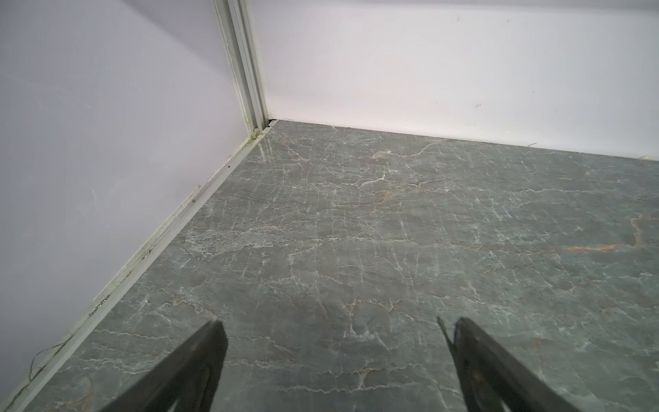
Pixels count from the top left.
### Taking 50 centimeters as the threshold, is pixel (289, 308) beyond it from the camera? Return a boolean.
false

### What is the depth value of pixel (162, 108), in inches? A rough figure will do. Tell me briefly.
The estimated depth of pixel (162, 108) from the camera is 11 inches.

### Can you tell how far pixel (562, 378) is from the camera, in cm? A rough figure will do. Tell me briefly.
Pixel (562, 378) has a depth from the camera of 16 centimeters.

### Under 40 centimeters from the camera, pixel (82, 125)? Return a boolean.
true

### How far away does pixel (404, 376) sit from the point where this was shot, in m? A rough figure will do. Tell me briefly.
The range from the camera to pixel (404, 376) is 0.16 meters.

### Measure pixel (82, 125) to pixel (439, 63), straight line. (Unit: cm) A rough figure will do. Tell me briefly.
The actual distance between pixel (82, 125) and pixel (439, 63) is close to 44 centimeters.

